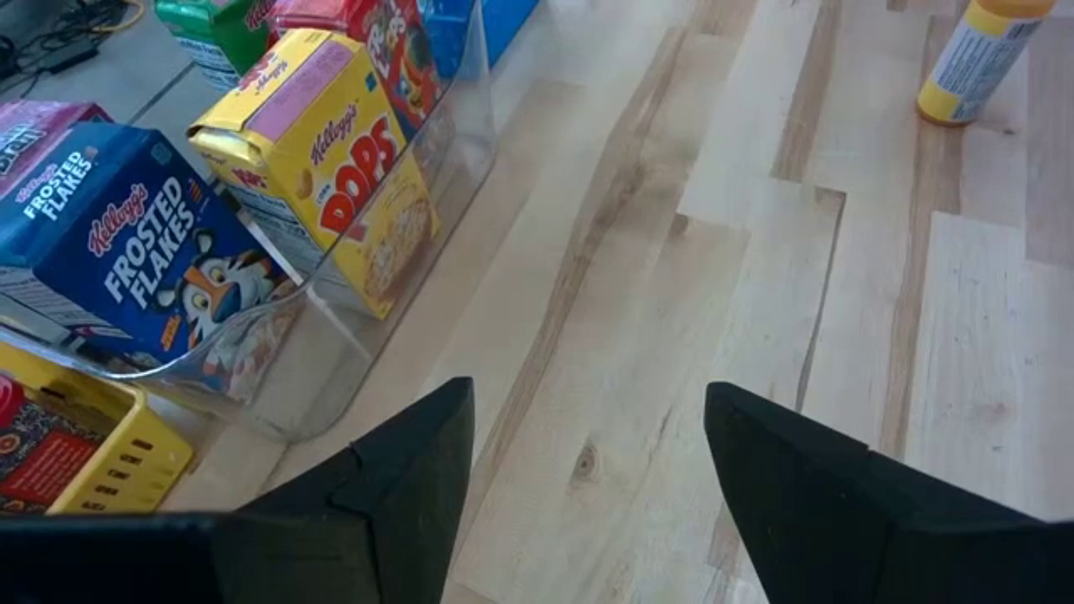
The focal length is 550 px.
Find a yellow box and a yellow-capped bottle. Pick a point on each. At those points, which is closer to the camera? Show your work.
Yellow box: at (299, 143), depth ≈ 21.0 cm
Yellow-capped bottle: at (994, 36), depth ≈ 28.3 cm
Depths: 21.0 < 28.3
Closer to the camera: yellow box
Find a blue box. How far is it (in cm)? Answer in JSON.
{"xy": [131, 259], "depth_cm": 21.1}
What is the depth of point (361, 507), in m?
0.059
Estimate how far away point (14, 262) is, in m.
0.179
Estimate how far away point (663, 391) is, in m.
0.263
